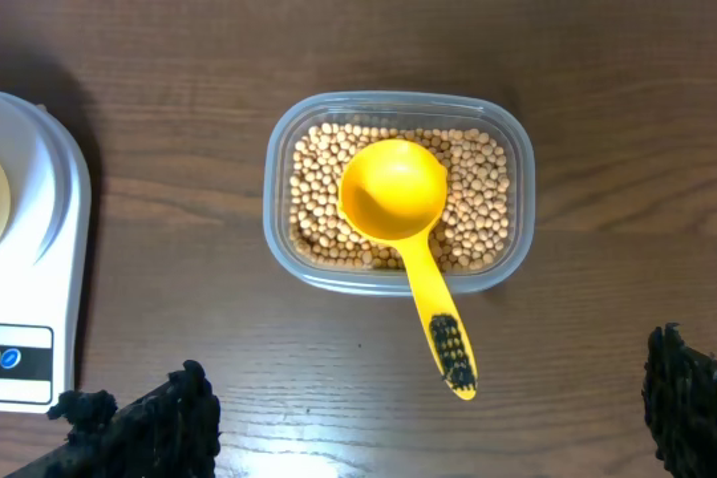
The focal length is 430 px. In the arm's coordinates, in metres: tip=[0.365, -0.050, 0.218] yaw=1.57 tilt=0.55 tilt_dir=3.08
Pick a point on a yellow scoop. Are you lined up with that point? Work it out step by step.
Yellow scoop: pixel (393, 187)
Spot straight below the gripper: (402, 319)
Gap right in the image ≈ -0.007 m
Gap up in the image ≈ 0.086 m
Image right, in the arm's axes = (cos(yaw), sin(yaw)) = (cos(1.57), sin(1.57)) = (0.001, 1.000)
Image up, in the arm's axes = (-sin(yaw), cos(yaw)) = (-1.000, 0.001)
Move = gap right * image right + gap up * image up = -0.007 * (0.001, 1.000) + 0.086 * (-1.000, 0.001) = (-0.086, -0.007) m
Target = tip + move = (0.365, -0.050) + (-0.086, -0.007) = (0.279, -0.057) m
Distance to move = sqrt((-0.086)^2 + (-0.007)^2) = 0.086 m
Lined up (within 0.02 m)? 0.086 >= 0.02, so no
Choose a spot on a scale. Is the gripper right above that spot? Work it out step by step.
Scale: pixel (41, 186)
Spot straight below the gripper: (402, 319)
Gap right in the image ≈ -0.243 m
Gap up in the image ≈ 0.088 m
Image right, in the arm's axes = (cos(yaw), sin(yaw)) = (cos(1.57), sin(1.57)) = (0.001, 1.000)
Image up, in the arm's axes = (-sin(yaw), cos(yaw)) = (-1.000, 0.001)
Move = gap right * image right + gap up * image up = -0.243 * (0.001, 1.000) + 0.088 * (-1.000, 0.001) = (-0.088, -0.243) m
Target = tip + move = (0.365, -0.050) + (-0.088, -0.243) = (0.277, -0.293) m
Distance to move = sqrt((-0.088)^2 + (-0.243)^2) = 0.258 m
Lined up (within 0.02 m)? 0.258 >= 0.02, so no
